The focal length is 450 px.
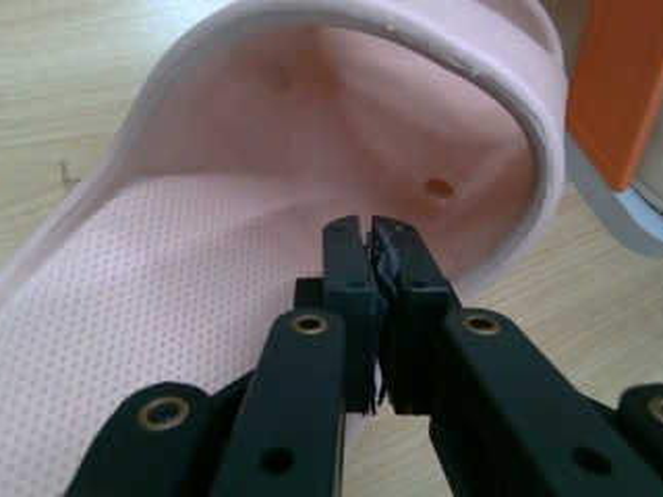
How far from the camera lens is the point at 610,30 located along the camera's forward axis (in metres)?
0.159

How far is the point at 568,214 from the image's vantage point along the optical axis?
18.5 cm

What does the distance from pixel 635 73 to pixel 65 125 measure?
0.193m

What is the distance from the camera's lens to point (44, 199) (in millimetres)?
130

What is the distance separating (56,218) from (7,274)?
0.018 meters

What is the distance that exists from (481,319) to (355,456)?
7.3 centimetres

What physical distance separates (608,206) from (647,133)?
0.100 ft

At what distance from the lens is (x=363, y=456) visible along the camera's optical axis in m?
0.127

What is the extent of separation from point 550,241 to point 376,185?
0.076 m

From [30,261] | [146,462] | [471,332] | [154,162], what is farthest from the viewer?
[154,162]

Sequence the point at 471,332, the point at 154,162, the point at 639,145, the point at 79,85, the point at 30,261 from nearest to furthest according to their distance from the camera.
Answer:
the point at 471,332 → the point at 30,261 → the point at 154,162 → the point at 79,85 → the point at 639,145

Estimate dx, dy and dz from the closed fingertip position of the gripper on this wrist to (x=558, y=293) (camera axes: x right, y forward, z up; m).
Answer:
(0.077, 0.056, -0.015)

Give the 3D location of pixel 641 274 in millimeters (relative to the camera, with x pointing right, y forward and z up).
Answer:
(125, 183, -10)

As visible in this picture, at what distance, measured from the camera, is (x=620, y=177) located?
0.574ft

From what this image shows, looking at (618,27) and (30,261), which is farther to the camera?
(618,27)

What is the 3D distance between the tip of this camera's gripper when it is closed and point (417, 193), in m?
0.050

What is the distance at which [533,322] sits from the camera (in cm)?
16.0

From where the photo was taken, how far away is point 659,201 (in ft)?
0.592

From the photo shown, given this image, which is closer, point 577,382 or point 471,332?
point 471,332

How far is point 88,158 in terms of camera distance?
13.9 centimetres

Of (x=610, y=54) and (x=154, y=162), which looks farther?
(x=610, y=54)

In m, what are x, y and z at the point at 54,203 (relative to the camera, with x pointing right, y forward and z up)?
(-0.080, 0.127, 0.013)

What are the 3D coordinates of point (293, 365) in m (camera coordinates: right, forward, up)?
(-0.005, 0.064, -0.017)

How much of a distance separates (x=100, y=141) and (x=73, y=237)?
0.043m

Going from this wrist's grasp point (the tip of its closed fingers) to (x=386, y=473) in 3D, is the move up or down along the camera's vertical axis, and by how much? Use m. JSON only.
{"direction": "down", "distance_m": 0.062}

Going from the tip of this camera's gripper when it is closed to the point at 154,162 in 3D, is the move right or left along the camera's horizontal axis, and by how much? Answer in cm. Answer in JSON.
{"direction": "left", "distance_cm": 5.8}

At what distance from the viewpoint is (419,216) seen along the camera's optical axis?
15.0 cm
